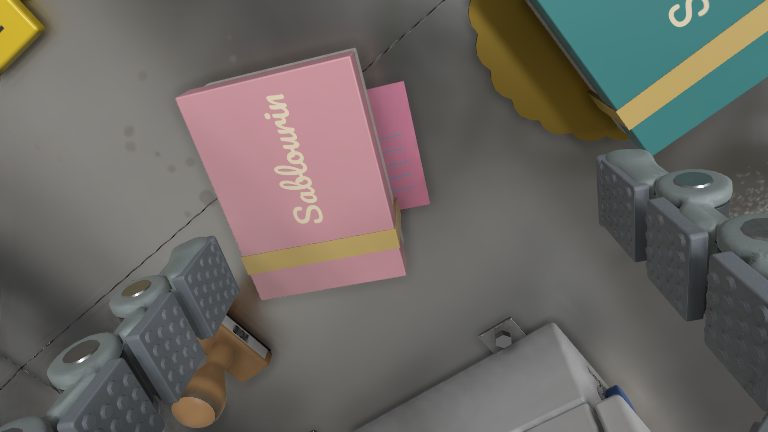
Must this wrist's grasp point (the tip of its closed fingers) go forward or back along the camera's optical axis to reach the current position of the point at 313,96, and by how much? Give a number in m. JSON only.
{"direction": "forward", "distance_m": 0.078}

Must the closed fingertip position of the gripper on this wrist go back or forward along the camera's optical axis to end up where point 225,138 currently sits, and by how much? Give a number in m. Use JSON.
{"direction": "forward", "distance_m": 0.090}

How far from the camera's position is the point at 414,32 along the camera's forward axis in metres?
0.25

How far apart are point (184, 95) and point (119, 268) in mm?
161

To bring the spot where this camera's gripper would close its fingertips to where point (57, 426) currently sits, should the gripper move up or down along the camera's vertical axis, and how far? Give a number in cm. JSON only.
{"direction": "down", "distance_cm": 3.5}

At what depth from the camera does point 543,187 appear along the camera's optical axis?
0.29m

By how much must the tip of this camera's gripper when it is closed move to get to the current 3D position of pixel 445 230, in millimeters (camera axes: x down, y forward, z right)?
(5, 156, 33)

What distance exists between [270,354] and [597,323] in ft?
0.77

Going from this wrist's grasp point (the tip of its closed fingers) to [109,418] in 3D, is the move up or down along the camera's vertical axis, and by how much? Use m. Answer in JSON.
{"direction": "down", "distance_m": 0.037}

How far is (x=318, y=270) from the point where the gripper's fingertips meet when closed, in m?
0.13

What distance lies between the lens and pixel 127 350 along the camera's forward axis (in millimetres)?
114

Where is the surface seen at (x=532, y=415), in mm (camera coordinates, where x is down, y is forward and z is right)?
(119, 288, 89)

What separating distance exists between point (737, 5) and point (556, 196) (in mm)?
126

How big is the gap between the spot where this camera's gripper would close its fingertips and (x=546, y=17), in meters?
0.13

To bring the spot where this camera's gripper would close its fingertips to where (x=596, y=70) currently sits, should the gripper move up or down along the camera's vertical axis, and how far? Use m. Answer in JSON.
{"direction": "up", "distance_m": 0.069}

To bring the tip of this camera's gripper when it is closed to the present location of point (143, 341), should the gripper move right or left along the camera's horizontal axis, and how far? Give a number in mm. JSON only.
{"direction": "left", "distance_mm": 62}

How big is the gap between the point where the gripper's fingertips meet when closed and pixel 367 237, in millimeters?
113

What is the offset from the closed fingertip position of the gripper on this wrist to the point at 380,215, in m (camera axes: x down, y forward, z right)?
(-0.004, 0.106, -0.008)

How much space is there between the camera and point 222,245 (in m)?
0.32

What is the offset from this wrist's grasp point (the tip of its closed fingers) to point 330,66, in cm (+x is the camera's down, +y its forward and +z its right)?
(-7.3, 7.2, -3.1)
